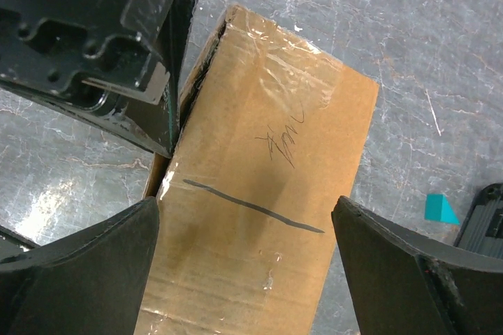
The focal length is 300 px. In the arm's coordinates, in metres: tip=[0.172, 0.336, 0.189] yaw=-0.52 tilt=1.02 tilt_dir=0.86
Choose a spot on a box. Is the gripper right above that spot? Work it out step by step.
Box: at (249, 186)
Spot straight below the gripper: (235, 202)
Offset right in the image ≈ 0.008 m
Offset up in the image ≈ 0.009 m
Image right, in the arm's axes = (cos(yaw), sin(yaw)) = (cos(-0.52), sin(-0.52)) = (0.868, -0.497)
Image up, in the arm's axes = (-sin(yaw), cos(yaw)) = (0.497, 0.868)
Move = offset right × image right + offset up × image up = 0.008 × (0.868, -0.497) + 0.009 × (0.497, 0.868) = (0.011, 0.004) m
Goal = tip + move = (0.172, 0.336) + (0.011, 0.004) = (0.183, 0.340) m
Length of the move = √(0.011² + 0.004²) = 0.012 m
Lined up (within 0.02 m)? 0.012 < 0.02, so yes
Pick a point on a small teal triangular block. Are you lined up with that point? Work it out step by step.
Small teal triangular block: at (439, 209)
Spot straight below the gripper: (235, 202)
Offset right in the image ≈ 0.311 m
Offset up in the image ≈ -0.012 m
Image right, in the arm's axes = (cos(yaw), sin(yaw)) = (cos(-0.52), sin(-0.52)) = (0.868, -0.497)
Image up, in the arm's axes = (-sin(yaw), cos(yaw)) = (0.497, 0.868)
Move = offset right × image right + offset up × image up = 0.311 × (0.868, -0.497) + (-0.012) × (0.497, 0.868) = (0.264, -0.165) m
Goal = tip + move = (0.172, 0.336) + (0.264, -0.165) = (0.436, 0.171) m
Length of the move = √(0.264² + (-0.165)²) = 0.311 m
Lined up (within 0.02 m)? 0.311 ≥ 0.02, so no
